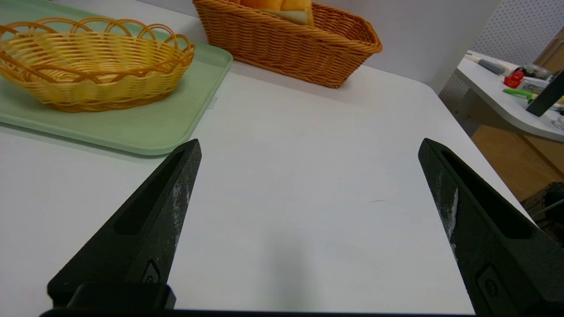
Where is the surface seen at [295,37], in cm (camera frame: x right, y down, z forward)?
(1.6, -17.5, 40.7)

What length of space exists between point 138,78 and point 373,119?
0.317 m

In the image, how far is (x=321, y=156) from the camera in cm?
32.4

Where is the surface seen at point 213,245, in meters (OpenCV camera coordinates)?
(-0.052, 0.062, 0.209)

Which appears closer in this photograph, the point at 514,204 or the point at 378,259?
the point at 378,259

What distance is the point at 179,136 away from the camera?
285 mm

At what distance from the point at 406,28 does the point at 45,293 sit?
0.646 m

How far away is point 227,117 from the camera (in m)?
0.337

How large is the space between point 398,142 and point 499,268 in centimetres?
34.4

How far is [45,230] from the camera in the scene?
0.186 m

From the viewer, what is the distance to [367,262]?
23.1 cm

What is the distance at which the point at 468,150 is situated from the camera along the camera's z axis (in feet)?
1.415

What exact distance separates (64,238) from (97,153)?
8.4 centimetres

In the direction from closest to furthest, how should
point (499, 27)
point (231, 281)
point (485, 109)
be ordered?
point (231, 281) < point (485, 109) < point (499, 27)

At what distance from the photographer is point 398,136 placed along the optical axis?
0.408 metres

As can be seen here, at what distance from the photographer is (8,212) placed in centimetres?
18.9

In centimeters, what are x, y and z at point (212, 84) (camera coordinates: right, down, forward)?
(-9.7, -10.2, 38.2)

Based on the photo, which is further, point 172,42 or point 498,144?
point 498,144

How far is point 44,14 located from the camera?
0.410 m

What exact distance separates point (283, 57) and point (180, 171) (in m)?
0.386

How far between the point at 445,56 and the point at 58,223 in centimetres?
68.6

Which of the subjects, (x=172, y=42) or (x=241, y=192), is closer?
(x=241, y=192)

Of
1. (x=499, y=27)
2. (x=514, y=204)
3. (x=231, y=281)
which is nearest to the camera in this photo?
(x=231, y=281)
